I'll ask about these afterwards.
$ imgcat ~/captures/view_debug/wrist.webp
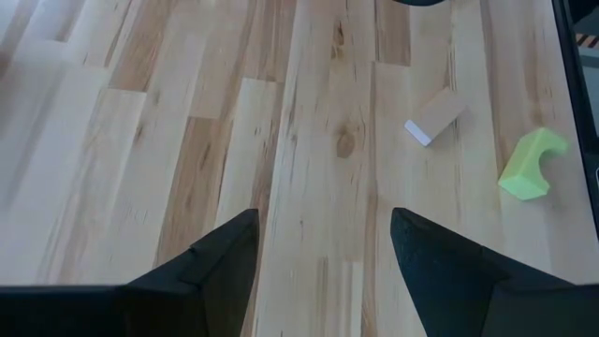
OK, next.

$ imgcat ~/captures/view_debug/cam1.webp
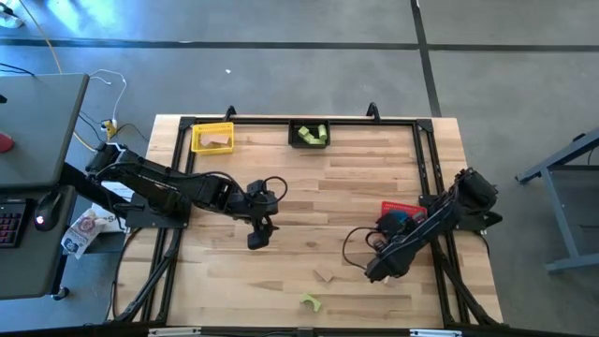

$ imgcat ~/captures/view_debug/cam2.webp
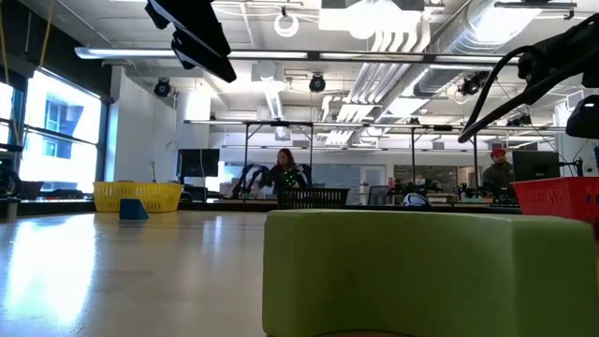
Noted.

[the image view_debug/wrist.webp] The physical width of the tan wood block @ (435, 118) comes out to three centimetres.
